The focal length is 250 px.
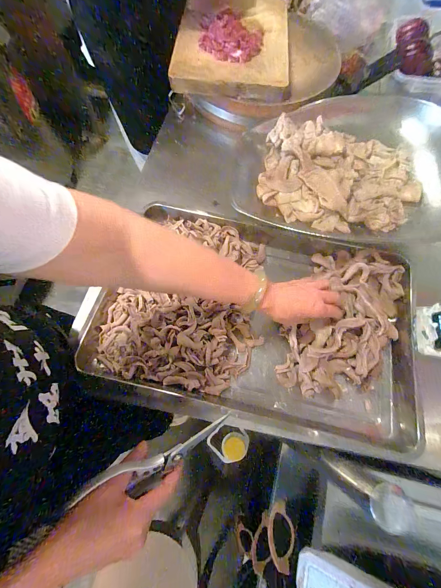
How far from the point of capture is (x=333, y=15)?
0.80 metres

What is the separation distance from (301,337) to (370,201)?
348 millimetres

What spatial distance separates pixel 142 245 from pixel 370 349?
1.367 feet

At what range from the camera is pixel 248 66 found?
2.228ft

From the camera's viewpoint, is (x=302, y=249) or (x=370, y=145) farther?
(x=370, y=145)

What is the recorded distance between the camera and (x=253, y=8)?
770 millimetres

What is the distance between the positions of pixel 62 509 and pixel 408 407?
508 mm

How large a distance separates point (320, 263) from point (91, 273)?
0.45 metres

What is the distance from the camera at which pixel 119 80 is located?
95.7 centimetres

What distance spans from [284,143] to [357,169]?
0.20m

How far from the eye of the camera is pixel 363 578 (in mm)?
260

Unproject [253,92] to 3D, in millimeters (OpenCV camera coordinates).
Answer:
(85, -495, 658)

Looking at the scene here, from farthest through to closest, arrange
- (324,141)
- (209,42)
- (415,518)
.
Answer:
(209,42) → (324,141) → (415,518)

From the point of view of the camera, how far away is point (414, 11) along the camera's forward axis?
764 millimetres

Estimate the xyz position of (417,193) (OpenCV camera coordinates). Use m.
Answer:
(0.472, -0.236, 0.593)

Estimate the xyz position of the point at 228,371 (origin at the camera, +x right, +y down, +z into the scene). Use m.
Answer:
(0.017, 0.147, 0.462)

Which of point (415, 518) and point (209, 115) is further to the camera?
point (209, 115)

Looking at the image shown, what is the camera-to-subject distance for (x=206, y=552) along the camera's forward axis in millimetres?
799

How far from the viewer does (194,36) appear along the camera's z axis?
2.330 feet

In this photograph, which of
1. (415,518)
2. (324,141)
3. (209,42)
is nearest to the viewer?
(415,518)

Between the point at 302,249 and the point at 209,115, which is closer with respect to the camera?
the point at 302,249

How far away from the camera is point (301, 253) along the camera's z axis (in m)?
0.56

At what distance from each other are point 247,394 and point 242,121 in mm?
704
